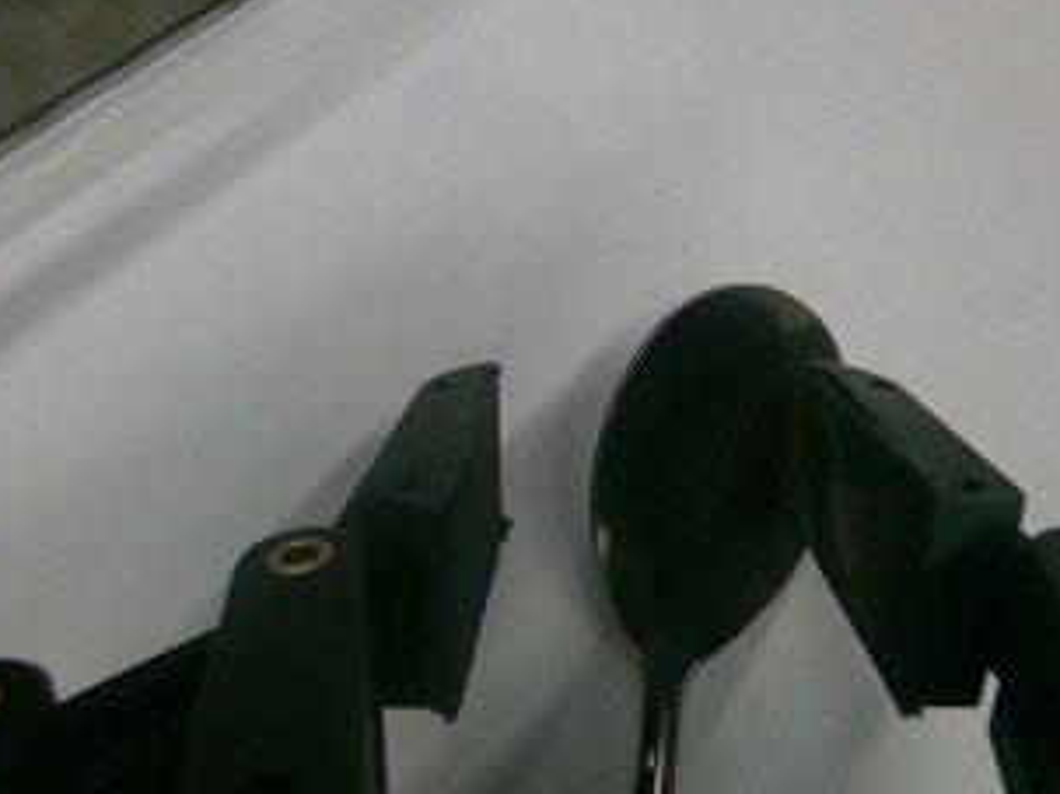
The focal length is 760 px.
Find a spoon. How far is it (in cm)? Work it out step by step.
Pixel: (701, 494)
Edges: (591, 519), (794, 557)
Size in the image = sqrt((794 - 591)^2 + (557 - 519)^2) = 207 px
Real size ≈ 2.6 cm
Depth = focal length * real size / size in the image = 760 * 2.6 / 207 = 9.5 cm
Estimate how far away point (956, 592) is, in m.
0.069
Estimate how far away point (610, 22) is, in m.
0.156
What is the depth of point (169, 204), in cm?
12.8
